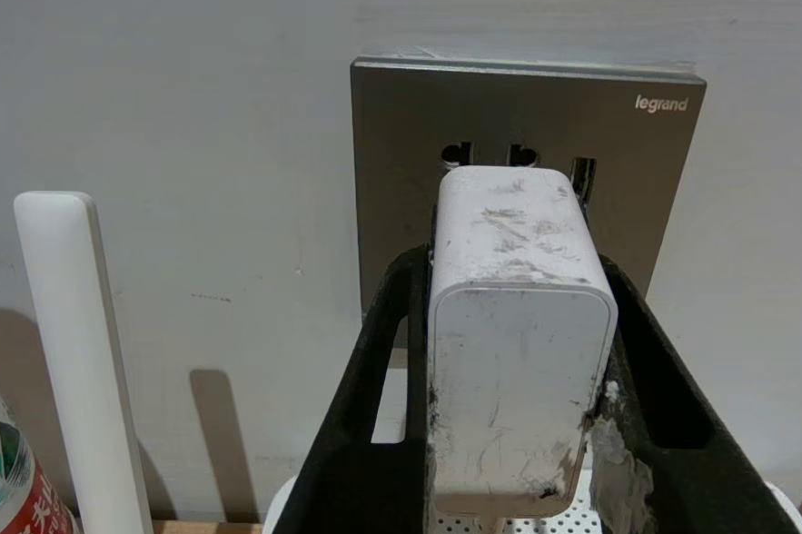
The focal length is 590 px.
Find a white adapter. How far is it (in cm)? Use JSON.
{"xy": [520, 322], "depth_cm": 9.6}
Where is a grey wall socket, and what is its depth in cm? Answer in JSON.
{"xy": [406, 141], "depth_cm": 15.1}
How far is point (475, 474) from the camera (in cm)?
11.4
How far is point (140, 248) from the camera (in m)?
0.180
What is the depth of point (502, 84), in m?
0.143
